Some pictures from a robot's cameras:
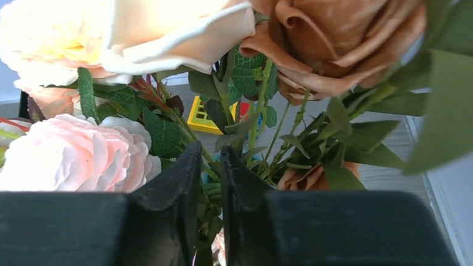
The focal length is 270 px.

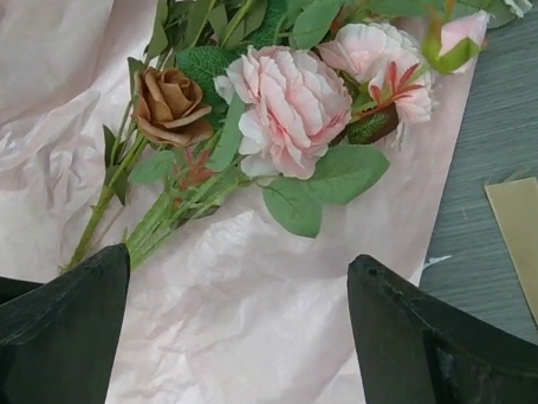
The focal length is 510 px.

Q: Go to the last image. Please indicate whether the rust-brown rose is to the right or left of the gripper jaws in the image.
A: Left
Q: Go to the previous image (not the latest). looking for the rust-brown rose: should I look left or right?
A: Right
